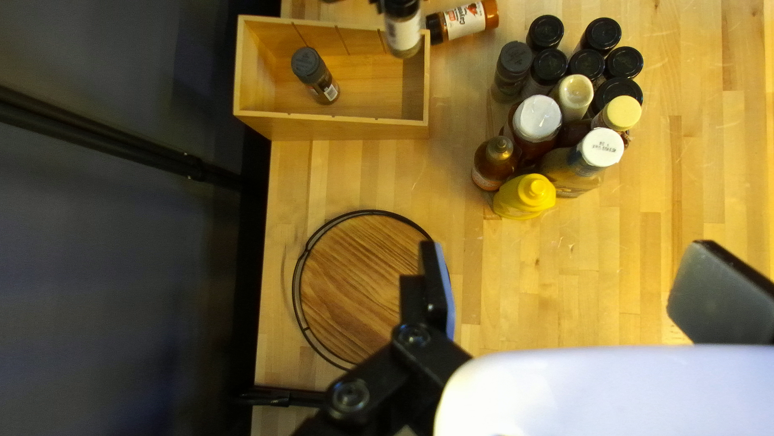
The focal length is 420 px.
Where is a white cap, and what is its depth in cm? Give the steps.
Location: (538, 114)
Edge pixels: (520, 136), (554, 100)
Span in the image = √((554 - 520)² + (136 - 100)²) = 50 px
Real span ≈ 5.8 cm
Distance from the camera = focal length × real span / span in the image = 420 × 5.8 / 50 = 48.7 cm
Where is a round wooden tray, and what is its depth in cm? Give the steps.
Location: (361, 252)
Edge pixels: (321, 355), (382, 210)
Span in the image = √((382 - 321)² + (355 - 210)²) = 157 px
Real span ≈ 24.1 cm
Distance from the camera = focal length × real span / span in the image = 420 × 24.1 / 157 = 64.5 cm
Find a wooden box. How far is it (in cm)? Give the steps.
Location: (377, 79)
Edge pixels: (235, 76), (428, 86)
Span in the image = √((428 - 235)² + (86 - 76)²) = 193 px
Real span ≈ 29.3 cm
Distance from the camera = focal length × real span / span in the image = 420 × 29.3 / 193 = 63.8 cm
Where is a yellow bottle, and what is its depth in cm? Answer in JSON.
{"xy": [525, 195], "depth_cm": 51.7}
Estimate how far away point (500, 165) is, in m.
0.53
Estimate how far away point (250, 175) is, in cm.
94.8
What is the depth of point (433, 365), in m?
0.10
